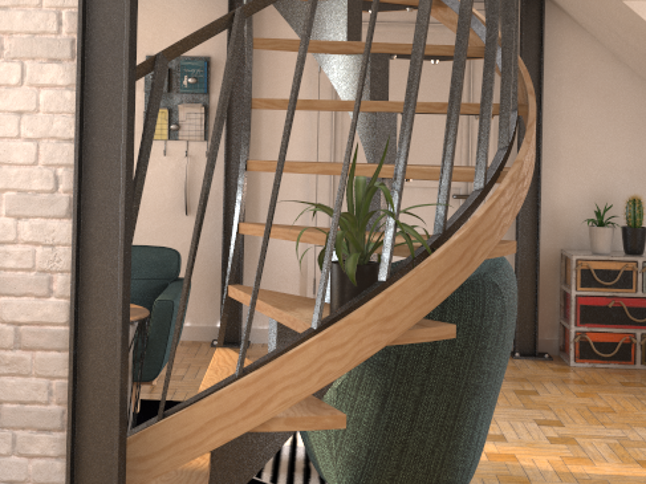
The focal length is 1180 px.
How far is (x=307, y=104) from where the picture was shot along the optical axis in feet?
14.1

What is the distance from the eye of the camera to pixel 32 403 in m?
3.19

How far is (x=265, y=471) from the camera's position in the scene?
16.8 feet

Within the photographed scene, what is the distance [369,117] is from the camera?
14.7 ft

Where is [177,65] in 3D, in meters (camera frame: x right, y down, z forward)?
(-0.98, -1.18, 7.78)

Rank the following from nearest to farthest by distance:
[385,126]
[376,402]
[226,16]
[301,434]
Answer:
[226,16] < [385,126] < [376,402] < [301,434]

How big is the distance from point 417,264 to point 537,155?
4.39m

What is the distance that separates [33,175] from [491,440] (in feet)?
10.7

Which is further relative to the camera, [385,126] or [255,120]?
[255,120]

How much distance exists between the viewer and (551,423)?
6.15m

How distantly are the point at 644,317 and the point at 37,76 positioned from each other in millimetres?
5319

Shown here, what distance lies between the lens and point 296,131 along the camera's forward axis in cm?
783

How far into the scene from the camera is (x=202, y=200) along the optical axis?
130 inches

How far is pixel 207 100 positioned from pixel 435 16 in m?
3.07

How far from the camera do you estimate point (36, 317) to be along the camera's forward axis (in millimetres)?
3170

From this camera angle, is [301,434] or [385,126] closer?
[385,126]

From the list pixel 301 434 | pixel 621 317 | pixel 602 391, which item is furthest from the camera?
pixel 621 317

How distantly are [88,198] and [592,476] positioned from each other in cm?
301

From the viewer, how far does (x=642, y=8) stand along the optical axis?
256 inches

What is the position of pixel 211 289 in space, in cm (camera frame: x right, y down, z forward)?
(-75, 32, 794)

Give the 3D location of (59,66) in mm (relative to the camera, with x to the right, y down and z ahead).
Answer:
(-712, -469, 3102)

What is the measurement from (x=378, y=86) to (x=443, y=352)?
1032mm

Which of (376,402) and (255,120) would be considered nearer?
(376,402)
